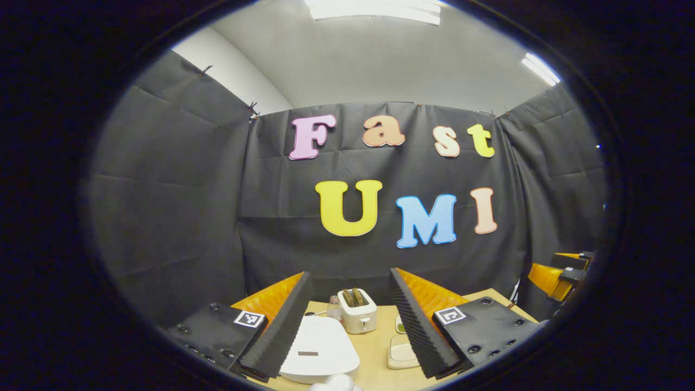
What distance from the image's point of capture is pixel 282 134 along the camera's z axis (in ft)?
3.546

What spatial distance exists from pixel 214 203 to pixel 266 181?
37.8 centimetres

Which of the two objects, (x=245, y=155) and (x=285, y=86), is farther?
(x=285, y=86)

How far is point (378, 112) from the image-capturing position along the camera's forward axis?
1.057 metres

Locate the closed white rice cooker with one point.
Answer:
(317,350)

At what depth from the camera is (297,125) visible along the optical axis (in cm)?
108.1

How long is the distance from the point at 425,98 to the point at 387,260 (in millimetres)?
2809

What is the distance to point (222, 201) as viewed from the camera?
2.796ft

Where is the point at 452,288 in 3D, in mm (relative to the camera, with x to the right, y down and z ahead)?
(670, 663, 824)

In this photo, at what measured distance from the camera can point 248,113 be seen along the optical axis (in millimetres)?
1070

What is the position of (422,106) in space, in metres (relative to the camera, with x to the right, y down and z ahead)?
(0.543, -0.759, 1.023)

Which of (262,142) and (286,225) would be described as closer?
(286,225)

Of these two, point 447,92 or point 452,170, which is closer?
point 452,170

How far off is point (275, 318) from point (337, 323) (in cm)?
58.4

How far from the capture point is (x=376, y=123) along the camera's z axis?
1.031 m

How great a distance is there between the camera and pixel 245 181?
1.023 m

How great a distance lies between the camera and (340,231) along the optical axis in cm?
93.9

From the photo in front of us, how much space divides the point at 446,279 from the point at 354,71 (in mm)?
2908
